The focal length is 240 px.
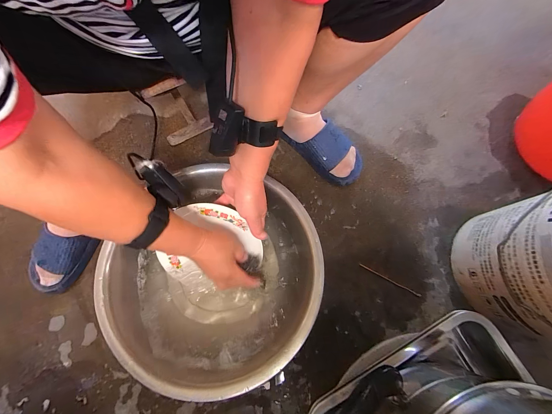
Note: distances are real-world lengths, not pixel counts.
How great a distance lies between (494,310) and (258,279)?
416mm

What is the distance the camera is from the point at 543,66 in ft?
2.132

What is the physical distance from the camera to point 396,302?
478mm

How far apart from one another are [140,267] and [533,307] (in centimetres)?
64.5

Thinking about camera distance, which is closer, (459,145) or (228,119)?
(228,119)

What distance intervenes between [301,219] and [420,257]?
0.918ft

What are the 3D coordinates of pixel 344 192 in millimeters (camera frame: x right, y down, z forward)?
(158, -33, 546)

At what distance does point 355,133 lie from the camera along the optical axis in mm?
596

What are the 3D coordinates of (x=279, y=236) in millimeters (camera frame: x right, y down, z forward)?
(8, 59, 486)

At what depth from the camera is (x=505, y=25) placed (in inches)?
30.88

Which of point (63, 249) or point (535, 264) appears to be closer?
point (535, 264)

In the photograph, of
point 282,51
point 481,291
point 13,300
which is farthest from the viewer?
point 13,300

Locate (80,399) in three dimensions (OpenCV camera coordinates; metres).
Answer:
(-0.364, 0.359, 0.445)

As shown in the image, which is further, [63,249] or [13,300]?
[13,300]

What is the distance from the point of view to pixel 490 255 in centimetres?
39.7

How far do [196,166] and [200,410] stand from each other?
0.447m

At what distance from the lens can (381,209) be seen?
1.760ft

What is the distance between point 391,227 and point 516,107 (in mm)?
460

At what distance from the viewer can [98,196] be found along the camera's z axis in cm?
24.7

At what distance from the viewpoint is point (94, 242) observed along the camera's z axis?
19.94 inches

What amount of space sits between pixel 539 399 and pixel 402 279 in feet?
0.883

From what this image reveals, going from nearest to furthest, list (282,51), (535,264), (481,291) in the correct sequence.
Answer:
1. (282,51)
2. (535,264)
3. (481,291)

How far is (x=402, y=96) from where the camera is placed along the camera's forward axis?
24.92 inches
